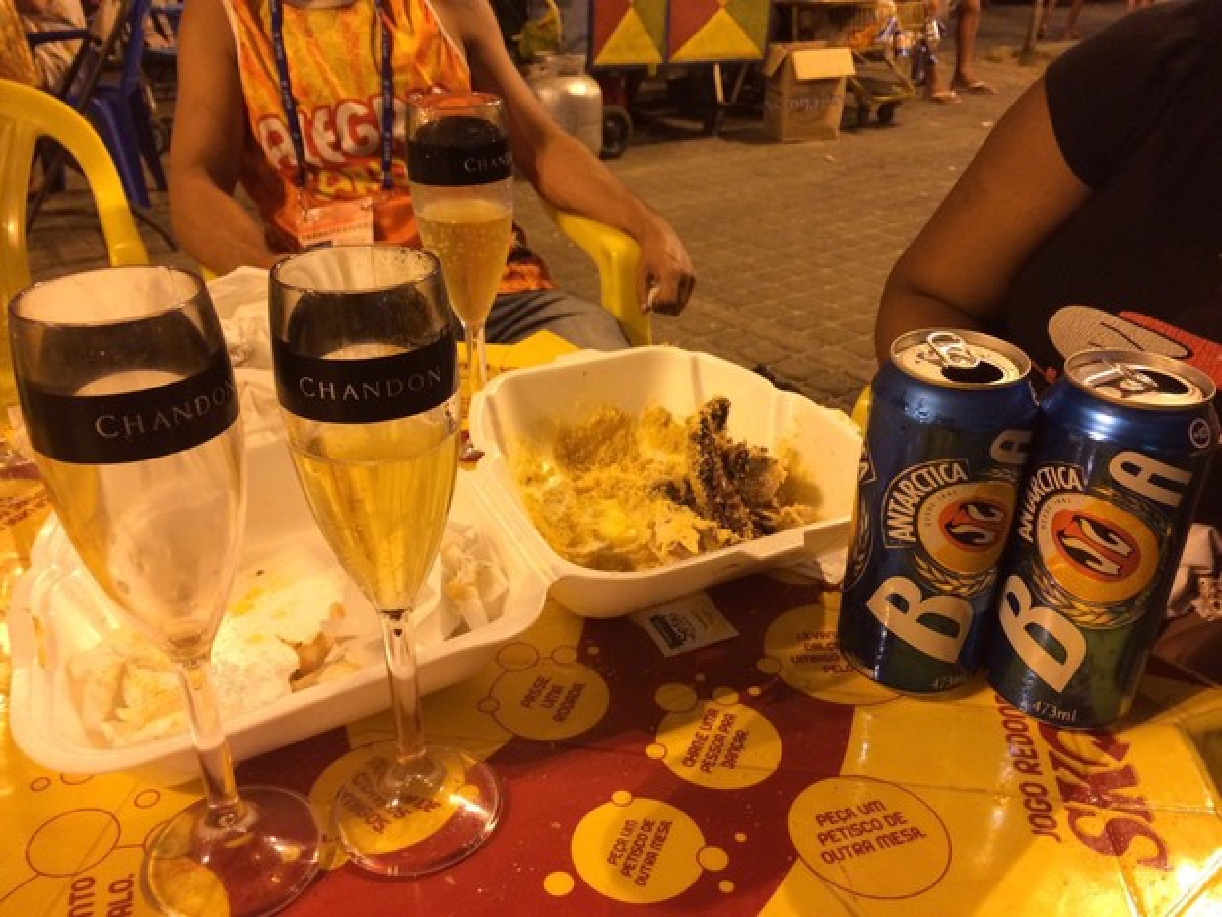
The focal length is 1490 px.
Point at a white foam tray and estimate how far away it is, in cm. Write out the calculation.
Position in the image: (477, 501)
Endpoints: (10, 697), (838, 413)
Size in the image = √((838 − 10)² + (697 − 413)²) = 875 px
Actual size ≈ 36.7 cm
Distance = focal length × actual size / size in the image = 1490 × 36.7 / 875 = 62.5 cm
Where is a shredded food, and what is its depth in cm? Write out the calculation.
Position in the image: (651, 490)
Endpoints: (517, 482), (813, 509)
Size in the image = √((813 − 517)² + (509 − 482)²) = 297 px
Actual size ≈ 13.4 cm
Distance = focal length × actual size / size in the image = 1490 × 13.4 / 297 = 67.2 cm
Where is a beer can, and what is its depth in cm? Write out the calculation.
Position in the image: (1098, 533)
Endpoints: (1051, 722), (1150, 355)
Size in the image = √((1150 − 1051)² + (722 − 355)²) = 380 px
Actual size ≈ 13.7 cm
Distance = focal length × actual size / size in the image = 1490 × 13.7 / 380 = 53.7 cm
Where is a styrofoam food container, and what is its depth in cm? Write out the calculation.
Position in the image: (677, 395)
Endpoints: (472, 434), (854, 486)
Size in the image = √((854 − 472)² + (486 − 434)²) = 386 px
Actual size ≈ 19.1 cm
Distance = focal length × actual size / size in the image = 1490 × 19.1 / 386 = 73.7 cm
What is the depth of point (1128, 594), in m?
0.539
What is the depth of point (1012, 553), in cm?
56.3
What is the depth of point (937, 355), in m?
0.561
